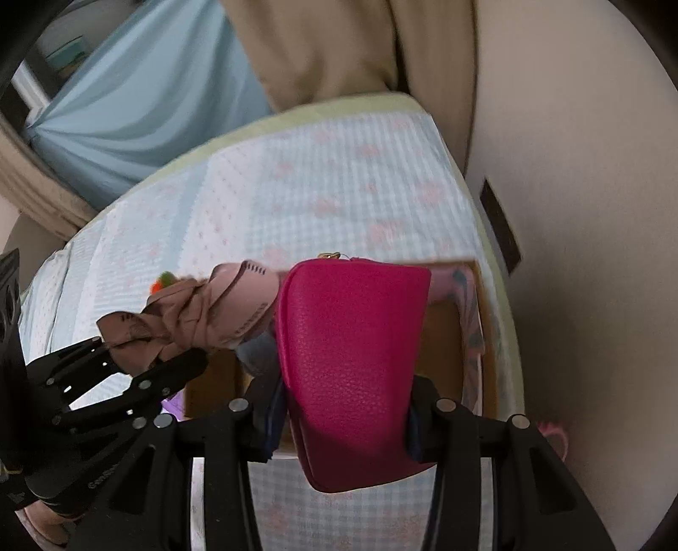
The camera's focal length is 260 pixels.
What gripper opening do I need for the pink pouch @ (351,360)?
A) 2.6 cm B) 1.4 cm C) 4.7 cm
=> C
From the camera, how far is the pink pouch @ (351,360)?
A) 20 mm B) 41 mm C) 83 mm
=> C
